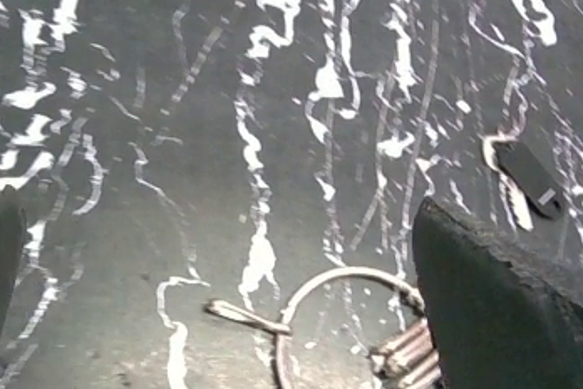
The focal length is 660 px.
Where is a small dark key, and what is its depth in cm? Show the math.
Location: (520, 163)
Endpoints: (501, 142), (560, 214)
Apparent size = √((560 - 501)² + (214 - 142)²) = 93 px
Actual size ≈ 4.8 cm
Distance from the camera = focal length · actual size / apparent size = 660 · 4.8 / 93 = 34.1 cm
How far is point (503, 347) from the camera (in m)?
0.099
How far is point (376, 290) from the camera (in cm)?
31.0
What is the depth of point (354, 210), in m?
0.327
